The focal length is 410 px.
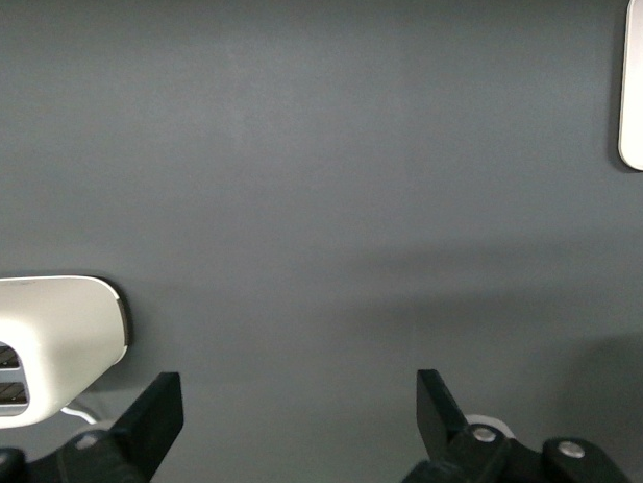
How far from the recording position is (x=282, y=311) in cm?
56.5

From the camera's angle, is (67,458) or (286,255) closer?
(67,458)

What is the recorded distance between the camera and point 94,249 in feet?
1.831

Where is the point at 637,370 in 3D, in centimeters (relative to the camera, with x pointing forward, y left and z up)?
(56.0, -44.7, -18.3)

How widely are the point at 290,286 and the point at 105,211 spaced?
0.270 metres

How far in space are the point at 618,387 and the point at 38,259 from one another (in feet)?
2.761

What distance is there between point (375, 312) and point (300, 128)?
26.6 centimetres

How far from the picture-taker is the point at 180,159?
20.88 inches

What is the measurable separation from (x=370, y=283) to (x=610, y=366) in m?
0.363

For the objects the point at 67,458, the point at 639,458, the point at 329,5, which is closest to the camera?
the point at 67,458

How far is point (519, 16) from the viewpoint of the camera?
482mm

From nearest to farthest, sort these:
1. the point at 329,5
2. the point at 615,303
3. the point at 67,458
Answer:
the point at 67,458, the point at 329,5, the point at 615,303

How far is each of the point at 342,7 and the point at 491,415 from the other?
0.590 metres

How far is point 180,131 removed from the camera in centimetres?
52.4

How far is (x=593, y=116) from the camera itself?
1.640ft

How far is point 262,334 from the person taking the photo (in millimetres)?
572

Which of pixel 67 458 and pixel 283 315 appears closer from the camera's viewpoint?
pixel 67 458

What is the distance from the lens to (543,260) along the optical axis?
21.12 inches

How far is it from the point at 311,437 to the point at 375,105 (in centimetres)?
48.1

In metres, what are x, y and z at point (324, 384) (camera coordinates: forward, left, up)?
(0.583, -0.004, -0.207)

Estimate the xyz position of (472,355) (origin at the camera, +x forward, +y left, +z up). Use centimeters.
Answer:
(56.5, -21.4, -16.1)

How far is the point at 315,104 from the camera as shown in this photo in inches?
20.11

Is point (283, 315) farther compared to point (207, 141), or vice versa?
point (283, 315)
